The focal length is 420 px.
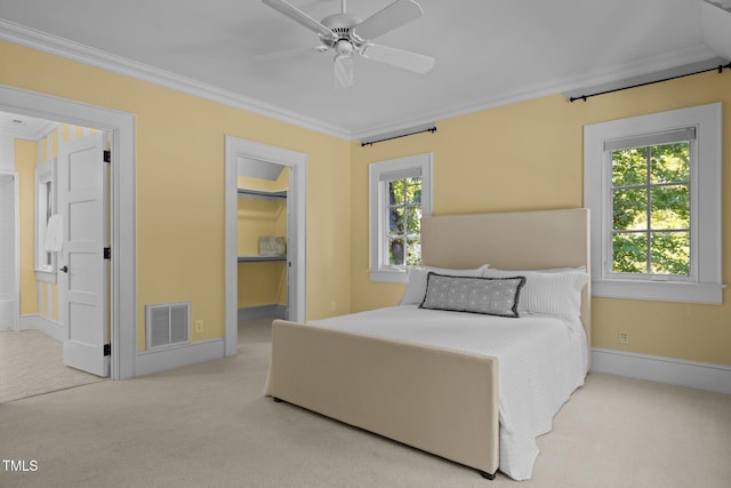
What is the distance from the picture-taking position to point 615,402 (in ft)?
9.38

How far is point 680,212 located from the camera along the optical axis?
3.29 m

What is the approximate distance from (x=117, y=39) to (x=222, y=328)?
2566 mm

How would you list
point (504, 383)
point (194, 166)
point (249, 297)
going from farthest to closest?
point (249, 297)
point (194, 166)
point (504, 383)

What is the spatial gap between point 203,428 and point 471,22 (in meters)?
3.08

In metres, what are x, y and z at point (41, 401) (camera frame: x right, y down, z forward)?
(-2.25, 1.09, 2.89)

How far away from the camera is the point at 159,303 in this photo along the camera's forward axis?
361cm

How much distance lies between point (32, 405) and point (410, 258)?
3.64 metres

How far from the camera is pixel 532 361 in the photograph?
7.78 feet

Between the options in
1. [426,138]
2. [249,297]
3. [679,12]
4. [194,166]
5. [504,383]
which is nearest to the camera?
[504,383]

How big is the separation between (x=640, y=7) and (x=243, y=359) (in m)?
4.11

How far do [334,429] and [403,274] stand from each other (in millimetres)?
2624

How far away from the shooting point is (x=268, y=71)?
3.55 meters

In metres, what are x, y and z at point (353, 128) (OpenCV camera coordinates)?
(-0.15, -1.46, 5.28)

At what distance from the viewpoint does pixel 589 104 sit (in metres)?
3.63

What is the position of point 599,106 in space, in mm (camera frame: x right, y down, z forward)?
(2014, -1182, 3586)

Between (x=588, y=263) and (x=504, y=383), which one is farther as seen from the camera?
(x=588, y=263)

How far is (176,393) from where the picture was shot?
120 inches

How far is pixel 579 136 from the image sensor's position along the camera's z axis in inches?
145

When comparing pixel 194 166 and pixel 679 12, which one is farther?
pixel 194 166

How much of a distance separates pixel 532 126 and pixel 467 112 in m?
0.71

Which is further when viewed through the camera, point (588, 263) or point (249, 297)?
point (249, 297)

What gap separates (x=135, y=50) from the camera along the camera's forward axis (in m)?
3.18
